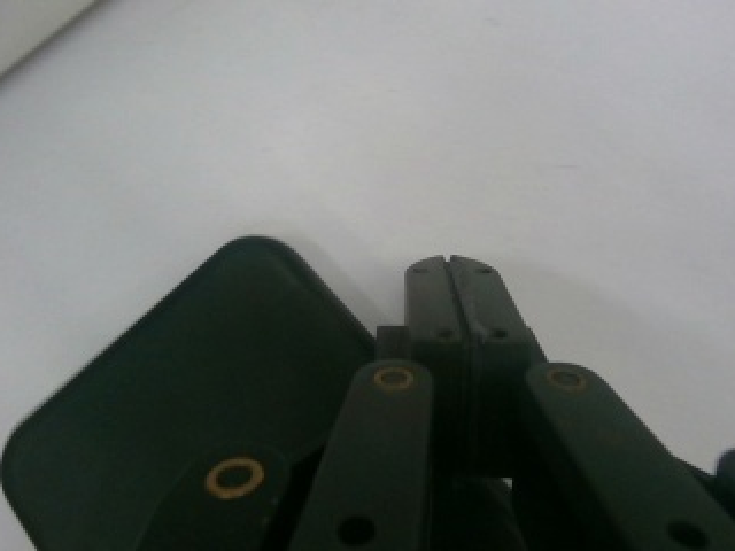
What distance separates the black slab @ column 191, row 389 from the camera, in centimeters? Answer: 9.6
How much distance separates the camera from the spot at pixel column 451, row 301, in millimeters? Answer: 83
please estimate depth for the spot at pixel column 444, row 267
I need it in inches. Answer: 4.2
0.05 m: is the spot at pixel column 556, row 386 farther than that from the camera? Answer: Yes
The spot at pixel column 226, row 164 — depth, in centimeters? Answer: 12.7
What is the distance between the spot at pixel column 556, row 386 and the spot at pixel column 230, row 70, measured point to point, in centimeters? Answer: 11.4
